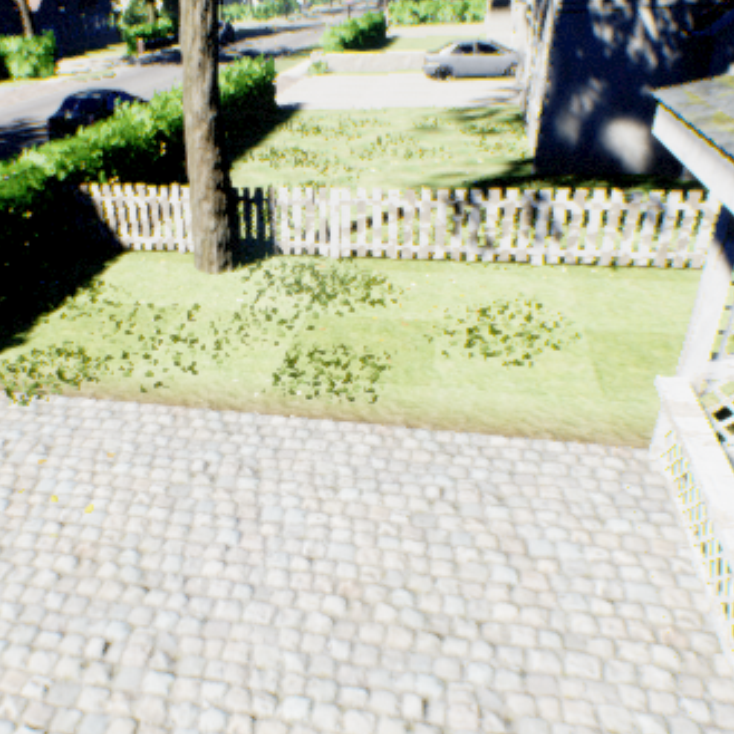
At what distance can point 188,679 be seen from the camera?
5.19 metres

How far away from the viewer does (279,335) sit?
1039 cm

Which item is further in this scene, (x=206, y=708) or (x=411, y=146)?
(x=411, y=146)

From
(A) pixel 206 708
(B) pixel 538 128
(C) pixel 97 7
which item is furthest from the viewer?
(C) pixel 97 7

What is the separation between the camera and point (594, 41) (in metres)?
17.1

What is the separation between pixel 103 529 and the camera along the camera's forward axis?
6612 millimetres

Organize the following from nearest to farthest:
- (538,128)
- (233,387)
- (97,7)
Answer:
(233,387), (538,128), (97,7)

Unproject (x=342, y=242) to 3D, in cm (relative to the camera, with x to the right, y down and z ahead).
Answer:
(-53, -225, 1315)

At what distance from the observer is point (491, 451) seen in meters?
7.98

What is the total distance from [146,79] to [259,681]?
1589 inches

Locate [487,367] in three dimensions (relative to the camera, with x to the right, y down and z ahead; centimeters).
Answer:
(150, 2, 969)

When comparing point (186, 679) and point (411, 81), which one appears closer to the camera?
point (186, 679)

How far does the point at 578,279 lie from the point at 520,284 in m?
0.96

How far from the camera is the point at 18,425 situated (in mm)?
8195

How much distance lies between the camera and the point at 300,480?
741 centimetres

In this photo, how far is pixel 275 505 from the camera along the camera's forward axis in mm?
7043

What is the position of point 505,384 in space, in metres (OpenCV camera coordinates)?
(1.65, 0.24, 9.28)

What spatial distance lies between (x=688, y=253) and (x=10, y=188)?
447 inches

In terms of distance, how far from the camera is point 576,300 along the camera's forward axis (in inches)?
459

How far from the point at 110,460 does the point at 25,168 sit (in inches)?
306

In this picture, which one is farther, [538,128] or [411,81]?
[411,81]

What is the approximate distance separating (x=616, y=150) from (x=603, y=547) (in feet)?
45.0

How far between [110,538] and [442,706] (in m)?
3.37
